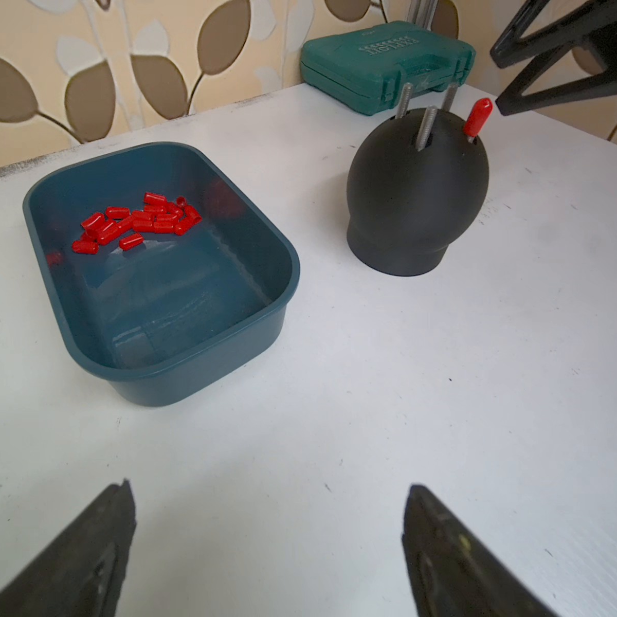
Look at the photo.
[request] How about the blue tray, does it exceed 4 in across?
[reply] yep
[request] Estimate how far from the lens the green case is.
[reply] 20.9 in or so.
